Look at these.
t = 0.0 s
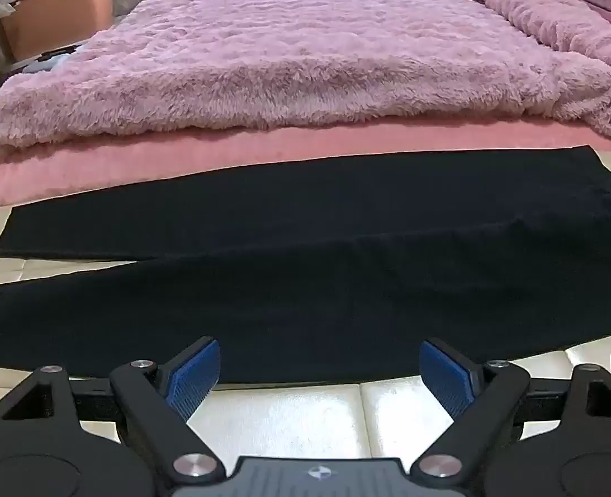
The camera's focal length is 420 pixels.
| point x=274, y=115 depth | 24 inches. |
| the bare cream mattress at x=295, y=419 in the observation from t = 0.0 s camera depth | 12 inches. |
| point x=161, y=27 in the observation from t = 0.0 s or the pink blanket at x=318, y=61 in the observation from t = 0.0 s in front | The pink blanket at x=318, y=61 in the observation from t = 0.0 s. |
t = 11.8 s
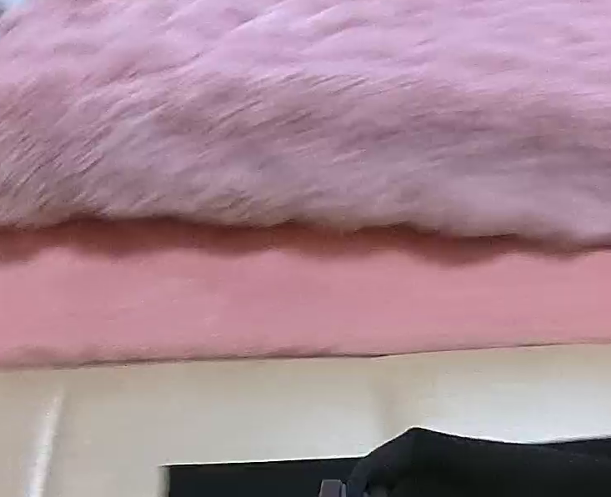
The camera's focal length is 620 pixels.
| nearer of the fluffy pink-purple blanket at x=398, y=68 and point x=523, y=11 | The fluffy pink-purple blanket at x=398, y=68. |
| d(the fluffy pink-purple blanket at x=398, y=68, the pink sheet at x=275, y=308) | 7 inches. |
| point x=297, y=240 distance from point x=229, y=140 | 3 inches. |
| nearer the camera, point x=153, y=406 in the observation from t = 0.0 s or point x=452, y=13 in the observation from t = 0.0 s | Point x=153, y=406 in the observation from t = 0.0 s. |
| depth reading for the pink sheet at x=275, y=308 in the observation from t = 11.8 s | 15 inches. |
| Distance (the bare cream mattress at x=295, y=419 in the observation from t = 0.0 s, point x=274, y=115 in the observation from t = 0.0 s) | 18 inches. |
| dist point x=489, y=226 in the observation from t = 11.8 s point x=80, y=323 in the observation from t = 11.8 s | 11 inches. |
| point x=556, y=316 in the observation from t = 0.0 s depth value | 14 inches. |
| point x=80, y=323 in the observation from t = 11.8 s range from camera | 15 inches. |
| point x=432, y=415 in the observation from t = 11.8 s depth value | 13 inches. |
